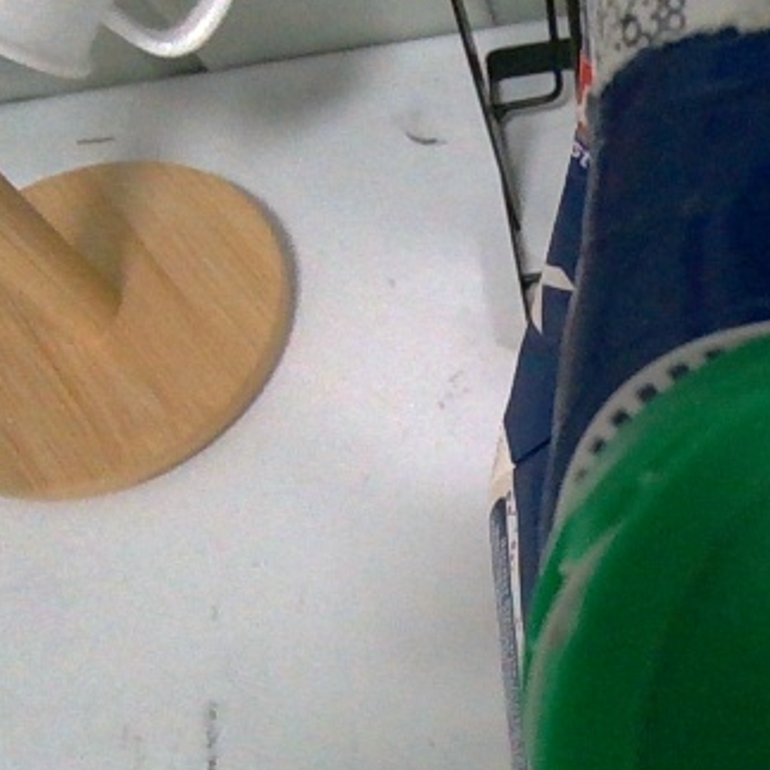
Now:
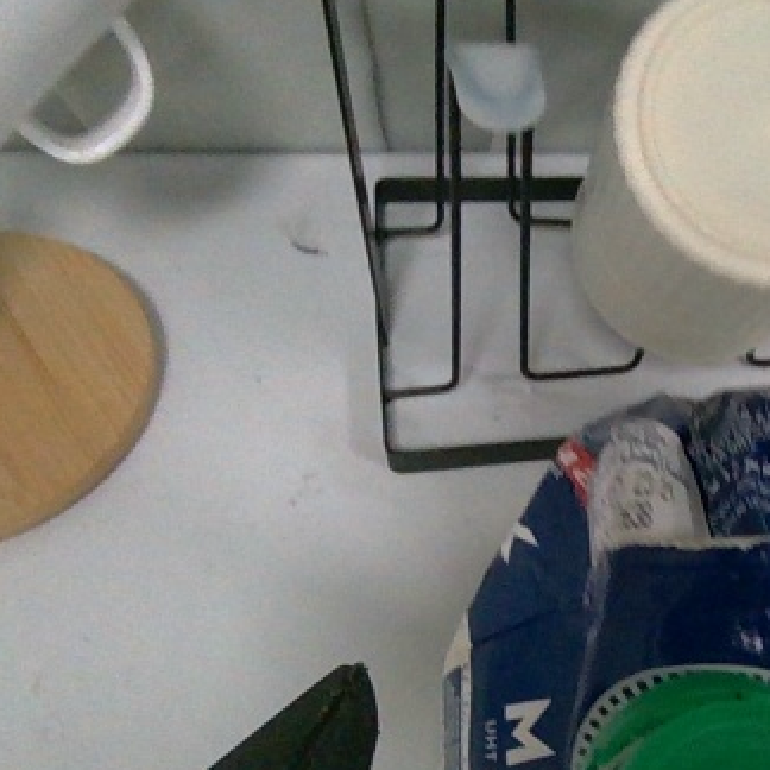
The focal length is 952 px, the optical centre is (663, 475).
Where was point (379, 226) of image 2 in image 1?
[495, 101]
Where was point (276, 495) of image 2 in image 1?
[425, 400]
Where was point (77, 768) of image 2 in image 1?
[263, 694]
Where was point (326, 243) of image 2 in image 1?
[444, 132]
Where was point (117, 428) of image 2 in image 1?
[258, 347]
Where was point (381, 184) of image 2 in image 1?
[493, 55]
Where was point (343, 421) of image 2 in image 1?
[484, 315]
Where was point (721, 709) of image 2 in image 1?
moved
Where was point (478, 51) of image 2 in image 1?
out of view
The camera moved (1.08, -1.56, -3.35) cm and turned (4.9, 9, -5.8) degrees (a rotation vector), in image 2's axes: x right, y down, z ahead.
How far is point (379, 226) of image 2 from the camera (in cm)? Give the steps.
Same point in image 1: (495, 101)
Lens distortion: small
With the camera's turn undone = (495, 101) rotated by (-4.9, -9, 5.8) degrees = (379, 158)
Shift in y = 158 - 226 = -68 px
Pixels from centre = 158 - 475 = -317 px
Depth = (focal length * move down - pixels from centre * move ahead) / shift = (952 * (-1.56) - (-317) * (-3.35)) / (-68) = (-1485.12 - 1061.95) / (-68) = -2547.07 / (-68) = 37.5 cm
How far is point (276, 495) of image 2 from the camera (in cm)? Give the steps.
Same point in image 1: (425, 400)
Lens distortion: small
With the camera's turn undone = (425, 400) rotated by (-4.9, -9, 5.8) degrees = (265, 447)
Shift in y = 447 - 495 = -48 px
Pixels from centre = 447 - 475 = -28 px
Depth = (focal length * move down - pixels from centre * move ahead) / shift = (952 * (-1.56) - (-28) * (-3.35)) / (-48) = (-1485.12 - 93.8) / (-48) = -1578.92 / (-48) = 32.9 cm
